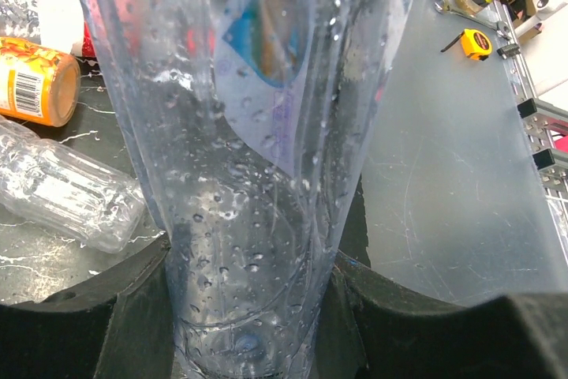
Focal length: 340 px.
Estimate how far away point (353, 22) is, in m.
0.061
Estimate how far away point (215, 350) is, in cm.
11.0
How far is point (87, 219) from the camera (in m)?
0.295
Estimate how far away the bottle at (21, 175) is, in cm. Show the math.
True span ~ 6.7 cm
Opposite edges: (8, 208), (38, 138)
Span in pixels = sqrt((38 - 8)**2 + (208 - 138)**2) = 76 px
Depth = focal length * true span / span in pixels = 340 * 6.7 / 76 = 30.0 cm
